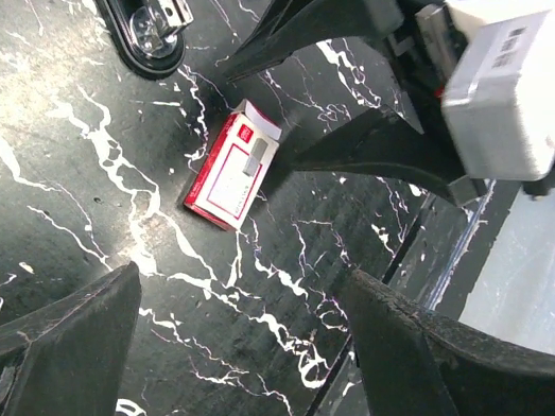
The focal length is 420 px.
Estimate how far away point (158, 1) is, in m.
0.22
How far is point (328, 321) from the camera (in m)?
0.34
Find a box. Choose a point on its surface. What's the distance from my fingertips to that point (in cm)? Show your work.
Where the fingertips would meet: pixel (240, 280), depth: about 14.9 cm
Box: pixel (222, 195), depth: about 26.0 cm
Ahead = object depth - fingertip depth = 26.0 - 14.9 = 11.1 cm
Right of the fingertips: about -1.3 cm
Down from the fingertips: about -3.9 cm
Straight-line distance = sqrt(ahead^2 + right^2 + down^2) = sqrt(11.1^2 + (-1.3)^2 + (-3.9)^2) = 11.8 cm
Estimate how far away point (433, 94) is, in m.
0.20
